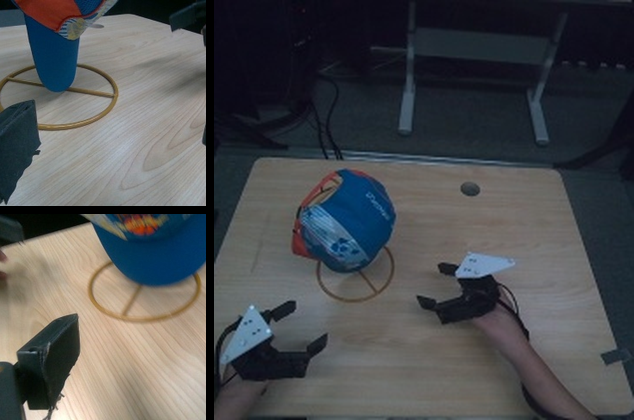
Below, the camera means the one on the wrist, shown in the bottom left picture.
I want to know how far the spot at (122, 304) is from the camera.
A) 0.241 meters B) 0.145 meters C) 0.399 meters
A
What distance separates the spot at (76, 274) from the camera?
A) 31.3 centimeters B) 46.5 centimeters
A
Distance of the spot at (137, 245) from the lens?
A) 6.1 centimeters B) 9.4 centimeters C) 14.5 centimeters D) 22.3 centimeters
D
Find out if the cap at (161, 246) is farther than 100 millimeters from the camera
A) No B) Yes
B
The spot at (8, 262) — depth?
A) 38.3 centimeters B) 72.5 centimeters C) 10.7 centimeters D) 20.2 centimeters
A
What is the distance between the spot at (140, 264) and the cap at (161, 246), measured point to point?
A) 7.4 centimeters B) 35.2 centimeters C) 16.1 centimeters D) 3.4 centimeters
D
